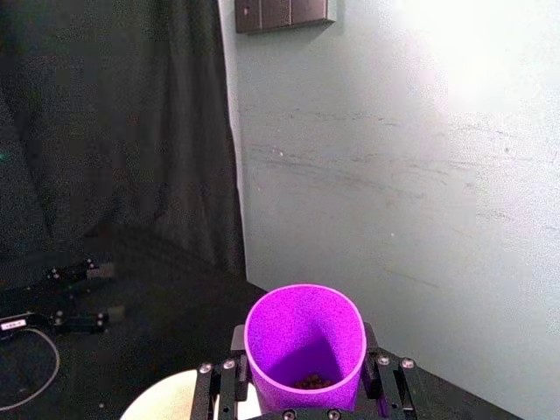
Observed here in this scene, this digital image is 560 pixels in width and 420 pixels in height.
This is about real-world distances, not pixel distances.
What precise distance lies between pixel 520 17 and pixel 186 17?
0.692 m

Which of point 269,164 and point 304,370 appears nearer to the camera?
point 304,370

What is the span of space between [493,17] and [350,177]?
1.234 feet

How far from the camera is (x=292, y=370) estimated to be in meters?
0.173

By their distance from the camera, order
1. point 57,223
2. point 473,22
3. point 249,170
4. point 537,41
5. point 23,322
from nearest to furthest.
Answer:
point 23,322, point 537,41, point 473,22, point 57,223, point 249,170

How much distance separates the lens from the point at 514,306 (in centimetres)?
62.4

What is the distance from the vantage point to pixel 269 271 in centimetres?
105.3

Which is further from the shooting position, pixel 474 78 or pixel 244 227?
pixel 244 227

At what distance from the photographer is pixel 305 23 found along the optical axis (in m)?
0.732

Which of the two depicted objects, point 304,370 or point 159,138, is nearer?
point 304,370

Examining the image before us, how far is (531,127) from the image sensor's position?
538mm

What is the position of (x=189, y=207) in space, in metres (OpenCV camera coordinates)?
(-0.254, -0.007, 0.976)

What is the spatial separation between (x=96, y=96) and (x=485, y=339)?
38.52 inches

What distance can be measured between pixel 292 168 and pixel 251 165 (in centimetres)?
15.2

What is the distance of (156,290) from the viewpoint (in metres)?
0.629

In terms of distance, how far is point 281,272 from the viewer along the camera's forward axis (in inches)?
40.17

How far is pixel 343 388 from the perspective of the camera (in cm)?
12.5

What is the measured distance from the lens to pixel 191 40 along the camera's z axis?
85.2 cm

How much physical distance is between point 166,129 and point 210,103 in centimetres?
13.3

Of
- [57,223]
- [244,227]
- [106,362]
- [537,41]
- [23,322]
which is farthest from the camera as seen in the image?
[244,227]

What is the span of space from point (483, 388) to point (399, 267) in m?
0.293

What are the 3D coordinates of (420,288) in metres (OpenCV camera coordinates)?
(0.303, 0.167, 0.738)

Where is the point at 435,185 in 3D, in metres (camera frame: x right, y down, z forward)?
(0.299, -0.047, 0.659)
